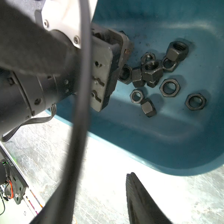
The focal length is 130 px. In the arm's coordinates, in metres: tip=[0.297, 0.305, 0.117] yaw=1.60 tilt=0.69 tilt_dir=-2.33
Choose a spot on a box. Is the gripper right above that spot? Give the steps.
Box: pixel (171, 145)
Spot straight below the gripper: (135, 147)
Error right in the picture ≈ 0.046 m
Error up in the picture ≈ 0.010 m
Picture right, in the arm's axes = (cos(yaw), sin(yaw)) = (cos(1.60), sin(1.60)) = (-0.029, 1.000)
Picture up, in the arm's axes = (-sin(yaw), cos(yaw)) = (-1.000, -0.029)
Move = error right × picture right + error up × picture up = 0.046 × (-0.029, 1.000) + 0.010 × (-1.000, -0.029) = (-0.011, 0.046) m
Goal = tip + move = (0.297, 0.305) + (-0.011, 0.046) = (0.286, 0.351) m
Distance to move = √((-0.011)² + 0.046²) = 0.047 m
Lined up (within 0.02 m)? 0.047 ≥ 0.02, so no
